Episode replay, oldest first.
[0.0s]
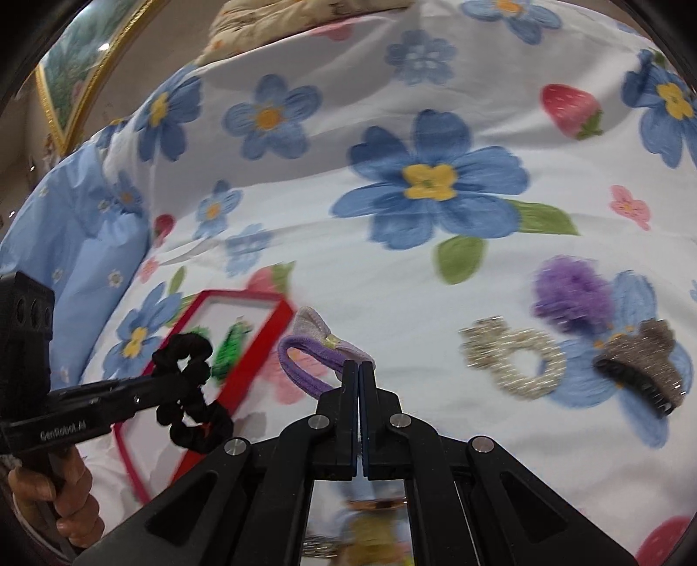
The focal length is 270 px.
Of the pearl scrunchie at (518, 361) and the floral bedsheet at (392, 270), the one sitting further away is the floral bedsheet.
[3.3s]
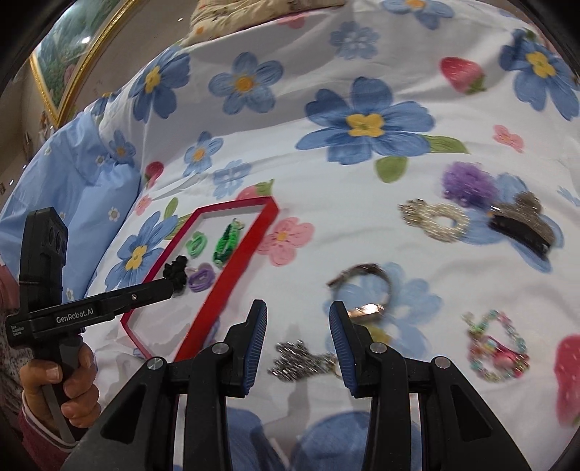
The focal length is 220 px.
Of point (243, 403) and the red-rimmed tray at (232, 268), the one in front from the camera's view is point (243, 403).
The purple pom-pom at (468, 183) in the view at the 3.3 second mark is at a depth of 0.205 meters.
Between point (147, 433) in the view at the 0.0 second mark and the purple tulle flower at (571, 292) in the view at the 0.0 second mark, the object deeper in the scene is point (147, 433) in the view at the 0.0 second mark.
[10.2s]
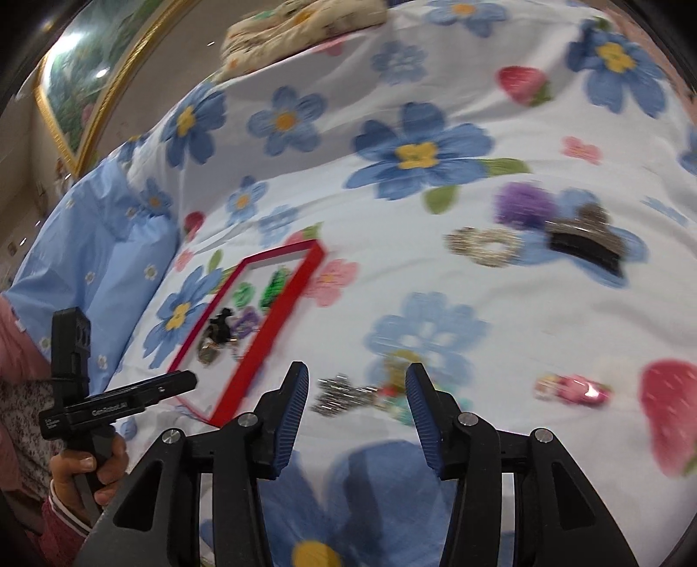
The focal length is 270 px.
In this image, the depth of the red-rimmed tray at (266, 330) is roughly 0.304 meters.
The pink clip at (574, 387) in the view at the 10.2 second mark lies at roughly 0.135 meters from the camera.
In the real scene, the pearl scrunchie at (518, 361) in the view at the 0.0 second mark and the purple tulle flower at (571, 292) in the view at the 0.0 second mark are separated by 0.073 meters, point to point.
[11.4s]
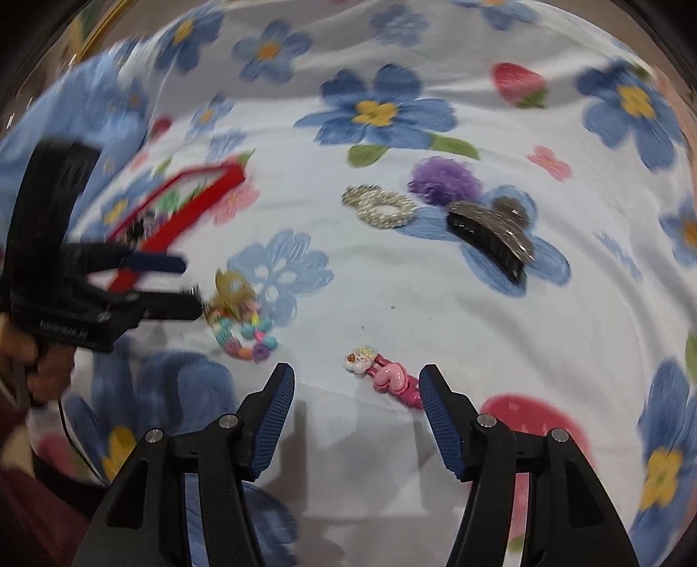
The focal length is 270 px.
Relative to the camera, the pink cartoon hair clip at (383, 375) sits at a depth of 0.157 meters.
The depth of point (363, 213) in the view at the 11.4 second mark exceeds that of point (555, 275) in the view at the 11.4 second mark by 0.061 meters.
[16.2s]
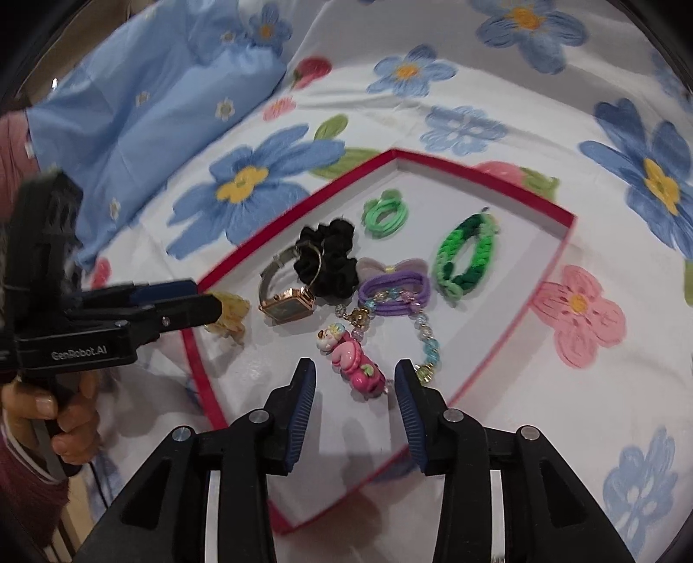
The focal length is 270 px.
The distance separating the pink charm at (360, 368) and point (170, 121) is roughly 0.611 meters.
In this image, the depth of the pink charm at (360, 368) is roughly 0.140 meters.
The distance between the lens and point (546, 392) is 0.121 meters.
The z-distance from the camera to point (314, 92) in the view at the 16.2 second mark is 0.403 meters.
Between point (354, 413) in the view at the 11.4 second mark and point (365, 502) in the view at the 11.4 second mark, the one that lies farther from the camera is point (354, 413) in the view at the 11.4 second mark.
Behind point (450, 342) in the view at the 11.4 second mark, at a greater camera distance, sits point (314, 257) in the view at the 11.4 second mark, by 0.060 meters.
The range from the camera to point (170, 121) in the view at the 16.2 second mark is 0.372 meters.
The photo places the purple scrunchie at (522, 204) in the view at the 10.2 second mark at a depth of 0.245 meters.
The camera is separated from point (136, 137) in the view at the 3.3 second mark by 0.541 meters.
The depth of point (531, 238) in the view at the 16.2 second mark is 0.181 meters.
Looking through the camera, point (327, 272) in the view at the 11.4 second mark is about 0.222 meters away.
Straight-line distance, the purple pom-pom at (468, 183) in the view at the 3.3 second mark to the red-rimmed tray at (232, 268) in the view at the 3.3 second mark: 0.316 meters.
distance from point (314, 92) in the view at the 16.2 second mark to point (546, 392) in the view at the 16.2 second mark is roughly 0.568 meters
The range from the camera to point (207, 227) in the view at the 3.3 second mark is 0.408 meters.
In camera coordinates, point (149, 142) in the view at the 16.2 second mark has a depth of 0.366 meters.
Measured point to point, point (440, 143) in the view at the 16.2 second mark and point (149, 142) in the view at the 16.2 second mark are 0.558 meters apart.
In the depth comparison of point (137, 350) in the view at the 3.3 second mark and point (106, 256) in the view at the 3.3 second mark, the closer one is point (137, 350) in the view at the 3.3 second mark.
